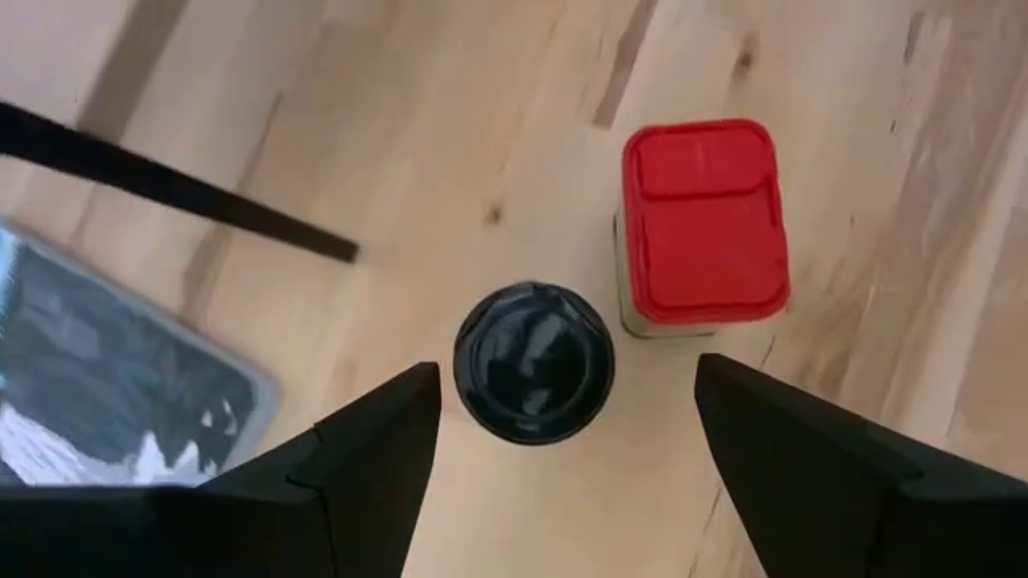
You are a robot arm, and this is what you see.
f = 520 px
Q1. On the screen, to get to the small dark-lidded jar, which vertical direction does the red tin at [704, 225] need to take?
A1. Down.

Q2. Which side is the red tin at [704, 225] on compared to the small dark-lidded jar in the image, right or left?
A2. Right.

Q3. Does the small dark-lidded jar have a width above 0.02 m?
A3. Yep.

